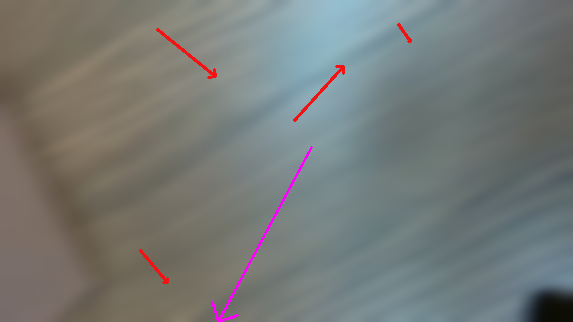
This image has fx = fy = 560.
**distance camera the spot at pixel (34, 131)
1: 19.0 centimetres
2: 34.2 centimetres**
2

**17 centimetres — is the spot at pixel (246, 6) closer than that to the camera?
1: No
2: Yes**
1

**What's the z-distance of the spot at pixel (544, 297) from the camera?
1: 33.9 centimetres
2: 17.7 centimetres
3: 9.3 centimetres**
3

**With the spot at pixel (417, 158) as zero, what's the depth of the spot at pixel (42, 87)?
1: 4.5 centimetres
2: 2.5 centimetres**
1

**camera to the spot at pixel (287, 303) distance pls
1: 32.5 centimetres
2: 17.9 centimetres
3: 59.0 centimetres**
1

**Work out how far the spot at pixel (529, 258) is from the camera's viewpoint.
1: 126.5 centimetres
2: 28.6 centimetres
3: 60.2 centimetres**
2

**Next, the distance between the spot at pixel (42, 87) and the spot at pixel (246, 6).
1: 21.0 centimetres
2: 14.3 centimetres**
2

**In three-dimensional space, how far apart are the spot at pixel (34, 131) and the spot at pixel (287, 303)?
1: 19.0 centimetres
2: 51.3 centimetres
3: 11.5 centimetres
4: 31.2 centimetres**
1

